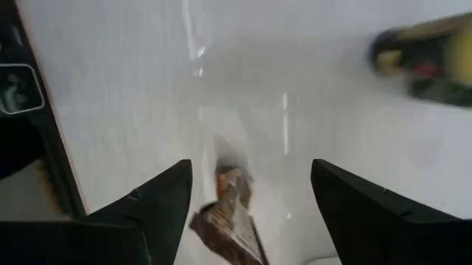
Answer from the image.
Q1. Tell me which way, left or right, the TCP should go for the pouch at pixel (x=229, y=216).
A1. left

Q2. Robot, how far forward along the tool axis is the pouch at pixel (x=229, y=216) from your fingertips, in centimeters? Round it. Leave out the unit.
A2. 7

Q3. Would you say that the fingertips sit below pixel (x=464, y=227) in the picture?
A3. no

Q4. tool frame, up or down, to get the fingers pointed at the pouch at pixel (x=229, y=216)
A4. down

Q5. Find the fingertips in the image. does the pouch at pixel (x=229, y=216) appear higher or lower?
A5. lower

